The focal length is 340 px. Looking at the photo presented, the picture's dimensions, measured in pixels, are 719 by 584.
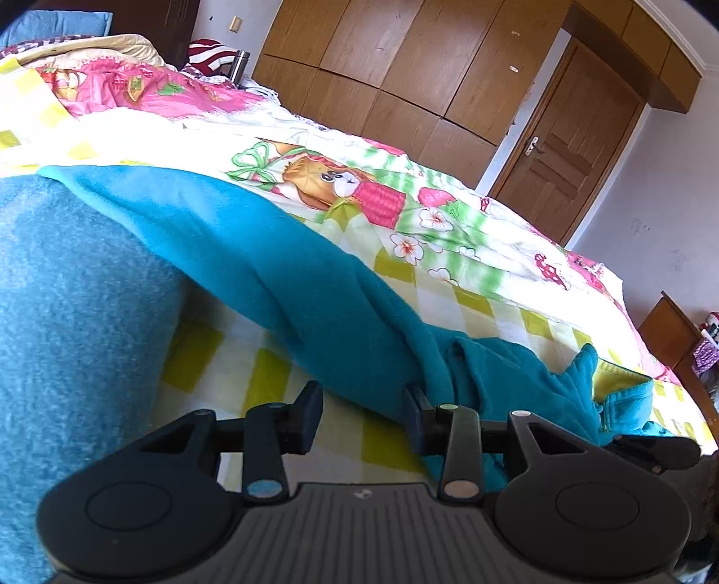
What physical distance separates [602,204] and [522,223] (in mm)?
2140

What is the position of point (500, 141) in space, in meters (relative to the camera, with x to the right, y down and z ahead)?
(0.882, -1.086, 1.801)

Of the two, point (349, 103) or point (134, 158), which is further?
point (349, 103)

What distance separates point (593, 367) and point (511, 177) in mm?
2531

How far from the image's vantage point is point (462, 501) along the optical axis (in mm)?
56

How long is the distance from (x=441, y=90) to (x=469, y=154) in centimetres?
45.0

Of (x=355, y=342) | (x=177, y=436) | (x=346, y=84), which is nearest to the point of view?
(x=177, y=436)

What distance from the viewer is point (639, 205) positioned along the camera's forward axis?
1831 millimetres

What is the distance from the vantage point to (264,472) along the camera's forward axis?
6.5 cm

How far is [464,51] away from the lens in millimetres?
1484

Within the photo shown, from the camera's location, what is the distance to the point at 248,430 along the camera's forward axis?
0.273ft

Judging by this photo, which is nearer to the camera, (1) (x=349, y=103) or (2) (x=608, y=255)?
(1) (x=349, y=103)

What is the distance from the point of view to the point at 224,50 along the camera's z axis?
1.002 metres

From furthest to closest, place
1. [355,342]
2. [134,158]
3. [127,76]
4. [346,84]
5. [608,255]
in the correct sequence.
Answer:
1. [608,255]
2. [346,84]
3. [127,76]
4. [134,158]
5. [355,342]

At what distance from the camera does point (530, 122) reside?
2.084m

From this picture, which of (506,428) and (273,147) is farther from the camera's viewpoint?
(273,147)

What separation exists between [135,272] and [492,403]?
248 mm

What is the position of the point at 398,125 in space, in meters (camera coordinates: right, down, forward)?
(0.230, -1.150, 1.832)

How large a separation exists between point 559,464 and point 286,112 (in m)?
1.073

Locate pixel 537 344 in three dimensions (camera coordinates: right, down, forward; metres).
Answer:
(0.230, 0.043, 0.395)

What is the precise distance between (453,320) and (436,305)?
0.026 meters

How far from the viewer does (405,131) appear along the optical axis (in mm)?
1847

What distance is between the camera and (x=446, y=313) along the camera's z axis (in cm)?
36.0
